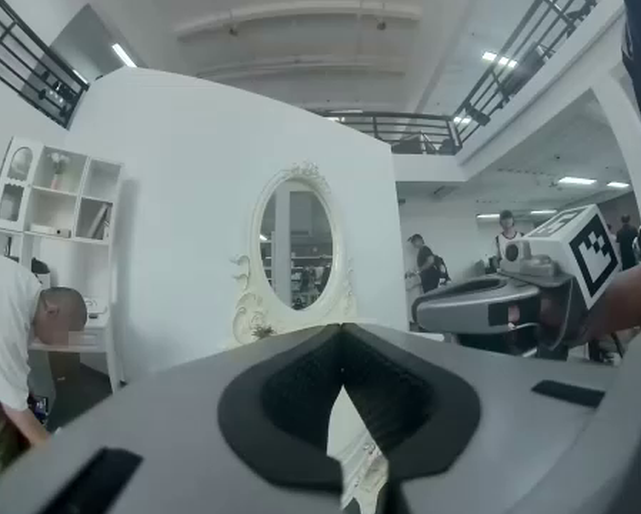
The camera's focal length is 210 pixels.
- Need depth of point column 260, row 62 from the camera.
(a) 3.80 m
(b) 1.78 m
(c) 0.84 m
(d) 0.39 m
- a
- what is the distance from camera to point column 503, row 157 minus the distance to point column 373, row 396
(a) 2.24 m
(b) 1.15 m
(c) 0.59 m
(d) 4.36 m
- a
- For point column 239, row 254 and point column 387, row 202, whose distance to the camera is larger?
(a) point column 239, row 254
(b) point column 387, row 202
- b
- Determine the distance from point column 270, row 193 to point column 239, row 254.
(a) 0.26 m
(b) 0.13 m
- a
- Which is more close to camera, point column 157, row 159 or point column 270, row 193?
(a) point column 157, row 159
(b) point column 270, row 193
- b
- Tell me how far it is between point column 157, row 159 and point column 373, row 396.
(a) 0.76 m
(b) 2.15 m
(c) 1.28 m
- b
